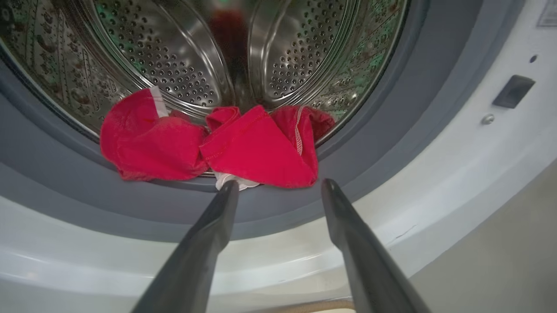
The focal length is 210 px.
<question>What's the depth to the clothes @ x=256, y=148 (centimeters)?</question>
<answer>Estimated at 22.6 cm.</answer>
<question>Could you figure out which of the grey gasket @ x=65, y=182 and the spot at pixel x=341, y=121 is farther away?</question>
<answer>The farther one is the spot at pixel x=341, y=121.</answer>
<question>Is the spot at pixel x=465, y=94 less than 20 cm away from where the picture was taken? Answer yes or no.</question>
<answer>Yes.</answer>
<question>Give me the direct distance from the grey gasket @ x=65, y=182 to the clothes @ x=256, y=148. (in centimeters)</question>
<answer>About 16.0 cm apart.</answer>
